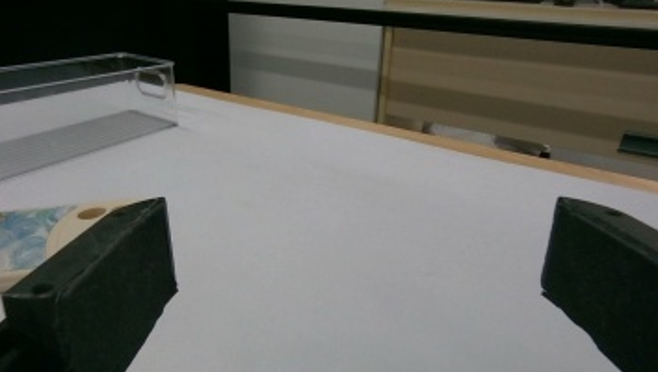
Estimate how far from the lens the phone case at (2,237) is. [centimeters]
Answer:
Maybe 24.5 cm.
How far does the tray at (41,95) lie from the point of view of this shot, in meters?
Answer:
Its depth is about 0.346 m.
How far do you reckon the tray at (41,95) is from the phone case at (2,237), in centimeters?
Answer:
15.7 cm
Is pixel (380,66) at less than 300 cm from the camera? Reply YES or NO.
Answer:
YES
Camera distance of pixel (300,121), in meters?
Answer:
Close to 0.516 m.
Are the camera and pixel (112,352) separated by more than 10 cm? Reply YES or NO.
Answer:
NO
